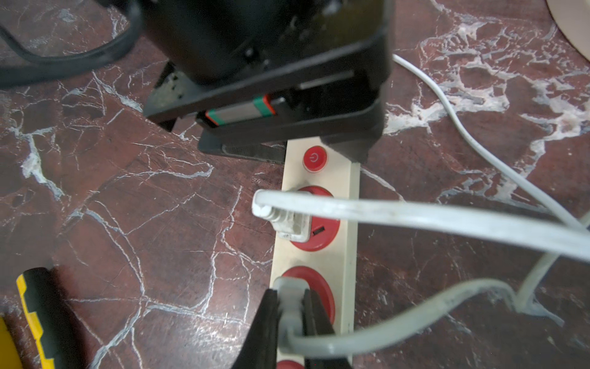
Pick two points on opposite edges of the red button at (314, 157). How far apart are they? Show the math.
True size ≈ 1.5 cm
Edges: (306, 150), (323, 166)
Size in pixels = √((323 - 306)² + (166 - 150)²) = 23 px
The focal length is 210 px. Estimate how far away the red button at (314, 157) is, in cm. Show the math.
Distance = focal length · true size / size in pixels = 210 · 1.5 / 23 = 13.7 cm
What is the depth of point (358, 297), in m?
0.14
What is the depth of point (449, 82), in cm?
17.2
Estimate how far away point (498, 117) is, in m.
0.16
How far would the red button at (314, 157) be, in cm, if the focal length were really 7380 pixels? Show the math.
Distance = focal length · true size / size in pixels = 7380 · 1.5 / 23 = 481.3 cm
